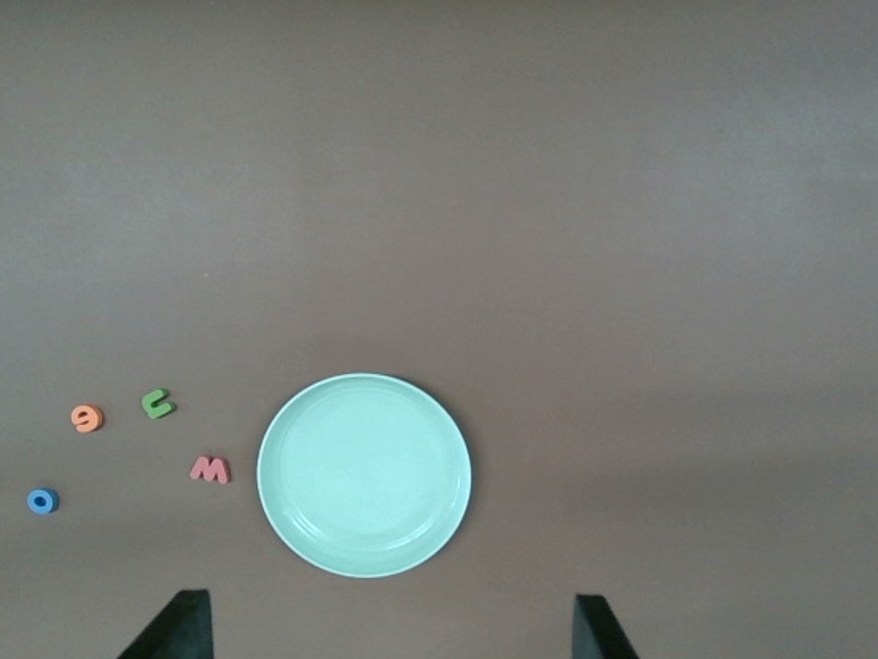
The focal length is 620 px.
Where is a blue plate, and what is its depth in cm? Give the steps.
Position in the image: (365, 476)
Opposite edges: (258, 475), (470, 475)
Span in pixels = 470 - 258 = 212 px
True span: about 19.7 cm
Distance = focal length * true span / span in pixels = 620 * 19.7 / 212 = 57.6 cm
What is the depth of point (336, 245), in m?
0.558
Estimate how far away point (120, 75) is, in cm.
53.4
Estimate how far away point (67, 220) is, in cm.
55.6
